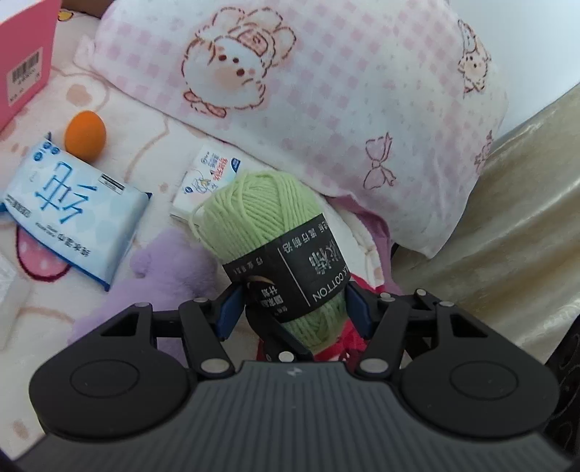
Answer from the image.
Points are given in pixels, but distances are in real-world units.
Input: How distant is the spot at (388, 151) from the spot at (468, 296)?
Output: ~46 centimeters
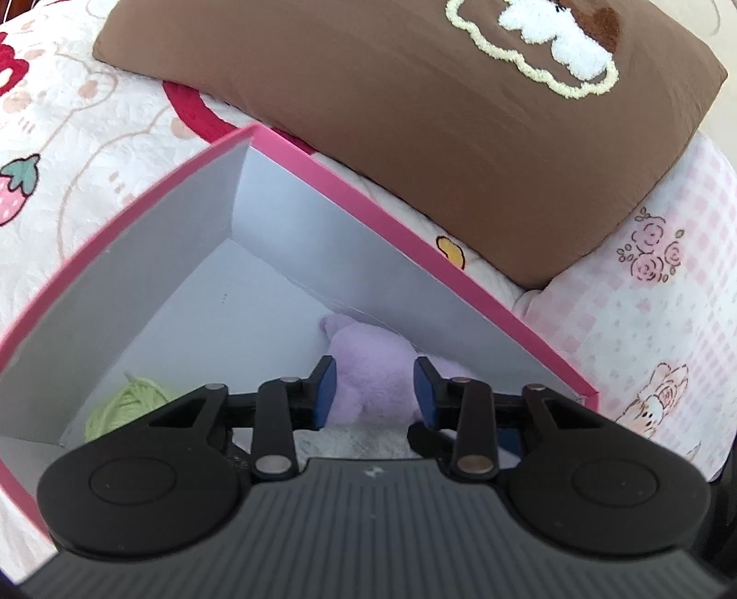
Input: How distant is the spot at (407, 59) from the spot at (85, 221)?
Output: ~29 centimeters
